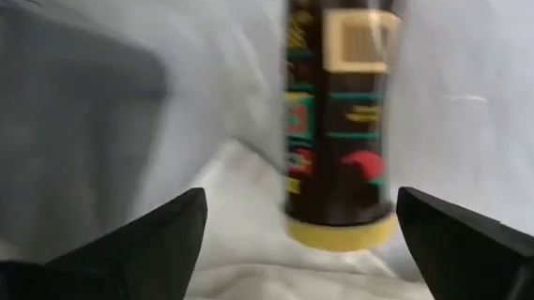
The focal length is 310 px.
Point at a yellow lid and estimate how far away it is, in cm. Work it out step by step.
Pixel: (333, 239)
Opposite edges: (291, 235), (393, 232)
Size in pixels = √((393 − 291)² + (235 − 232)²) = 102 px
Actual size ≈ 4.1 cm
Distance from the camera = focal length × actual size ÷ size in pixels = 310 × 4.1 ÷ 102 = 12.5 cm
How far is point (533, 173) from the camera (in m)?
0.147
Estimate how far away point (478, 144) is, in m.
0.150
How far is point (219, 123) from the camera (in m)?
0.178
